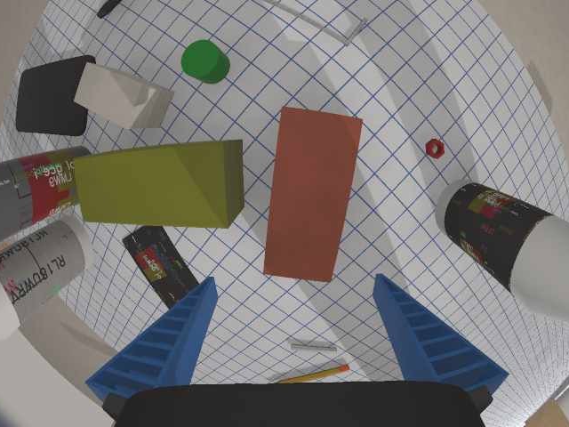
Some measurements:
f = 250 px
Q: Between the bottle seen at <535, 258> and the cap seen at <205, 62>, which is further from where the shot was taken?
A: I think the cap.
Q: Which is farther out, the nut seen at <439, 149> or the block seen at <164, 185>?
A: Looks like the nut.
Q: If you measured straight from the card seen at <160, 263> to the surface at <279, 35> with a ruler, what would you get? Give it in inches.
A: Roughly 8.3 inches in a straight line.
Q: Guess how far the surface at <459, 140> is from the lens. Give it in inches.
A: Roughly 6.0 inches from the viewpoint.
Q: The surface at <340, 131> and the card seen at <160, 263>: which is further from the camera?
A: the card seen at <160, 263>
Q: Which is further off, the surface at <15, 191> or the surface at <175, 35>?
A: The surface at <175, 35>, by depth.
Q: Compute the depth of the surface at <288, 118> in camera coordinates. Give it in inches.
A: Roughly 5.2 inches.
